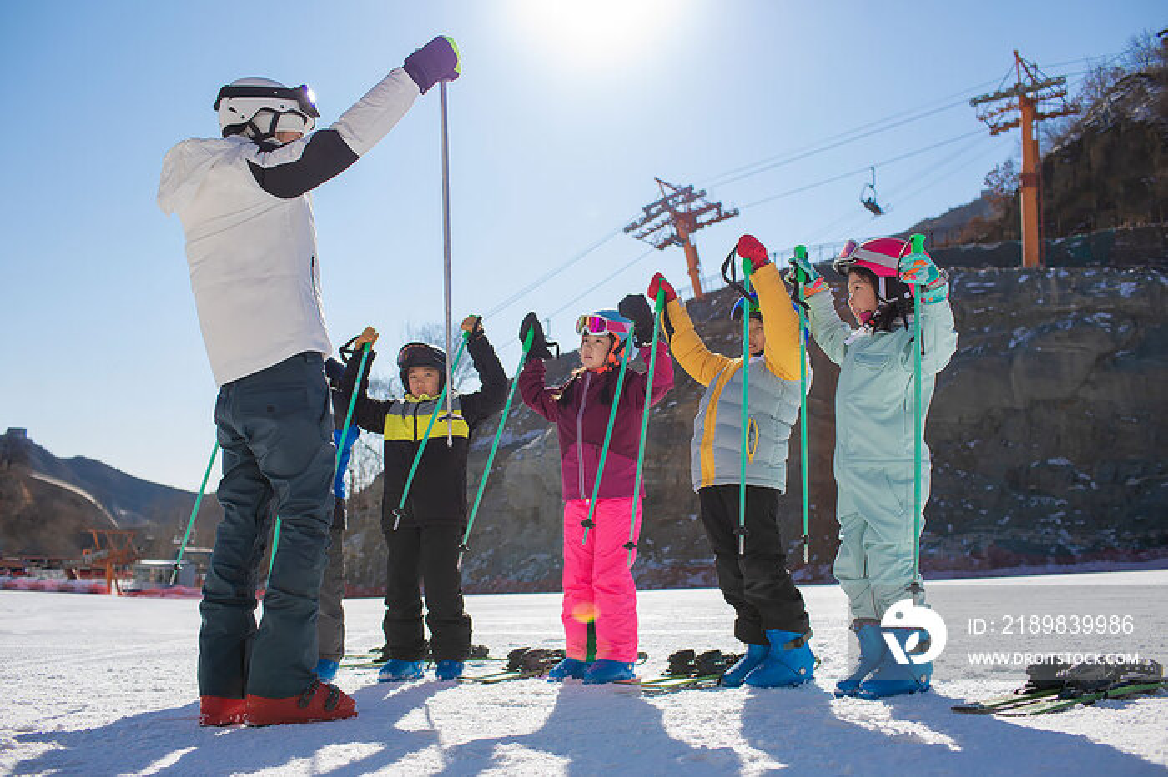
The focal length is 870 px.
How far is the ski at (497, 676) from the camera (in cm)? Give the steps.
Opposite edges: (460, 682), (541, 672)
Physical size ≈ 36.7 cm
Size in the image = √((541 - 460)² + (682 - 672)²) = 82 px
Distance = focal length × physical size / size in the image = 870 × 36.7 / 82 = 389.4 cm
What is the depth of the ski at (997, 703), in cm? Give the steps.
Opposite edges: (951, 710), (1057, 698)
Physical size ≈ 31.4 cm
Size in the image = √((1057 - 951)² + (710 - 698)²) = 107 px
Distance = focal length × physical size / size in the image = 870 × 31.4 / 107 = 255.3 cm
